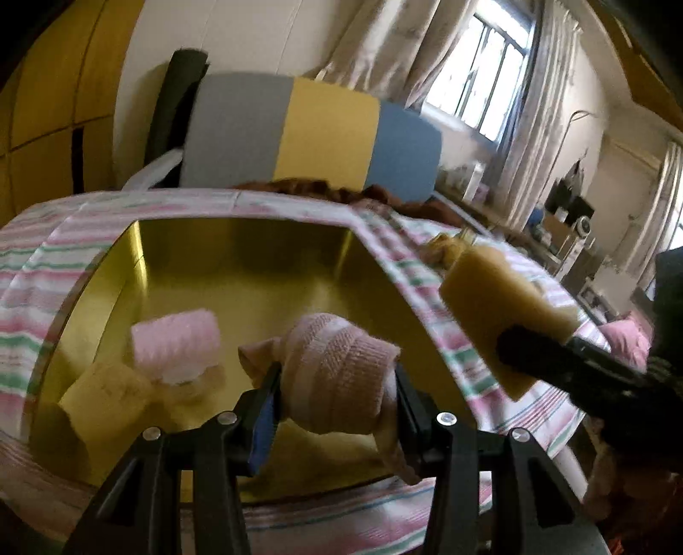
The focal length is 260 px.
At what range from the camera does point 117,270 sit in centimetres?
19.3

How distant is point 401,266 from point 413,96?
1.127 m

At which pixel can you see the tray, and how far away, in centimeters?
(239, 265), 28.6 centimeters

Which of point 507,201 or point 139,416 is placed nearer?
point 139,416

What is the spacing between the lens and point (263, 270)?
0.290m

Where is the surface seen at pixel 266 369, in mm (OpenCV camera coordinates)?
(-33, 34, 120)

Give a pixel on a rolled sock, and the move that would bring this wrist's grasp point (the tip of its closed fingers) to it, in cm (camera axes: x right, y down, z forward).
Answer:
(342,367), offset (0.3, -0.9, -3.6)

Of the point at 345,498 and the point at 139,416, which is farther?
the point at 345,498

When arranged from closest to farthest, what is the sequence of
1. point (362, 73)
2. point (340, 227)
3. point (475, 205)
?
point (340, 227) < point (362, 73) < point (475, 205)

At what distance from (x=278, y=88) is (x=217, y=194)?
0.688m

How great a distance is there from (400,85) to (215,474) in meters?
1.419

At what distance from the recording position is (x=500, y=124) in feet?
4.335

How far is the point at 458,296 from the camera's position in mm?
133

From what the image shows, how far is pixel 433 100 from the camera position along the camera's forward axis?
1171mm

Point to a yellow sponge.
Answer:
(107, 397)

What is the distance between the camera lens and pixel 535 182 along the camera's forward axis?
53.72 inches

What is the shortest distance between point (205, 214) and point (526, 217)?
2099mm

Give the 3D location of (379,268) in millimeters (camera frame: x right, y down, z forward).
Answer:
(44, -30, 261)

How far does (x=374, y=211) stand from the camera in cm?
55.6

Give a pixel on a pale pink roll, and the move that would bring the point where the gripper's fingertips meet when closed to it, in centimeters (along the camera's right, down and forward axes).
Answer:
(175, 342), offset (-10.6, -0.6, 1.9)

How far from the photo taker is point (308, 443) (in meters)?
0.156
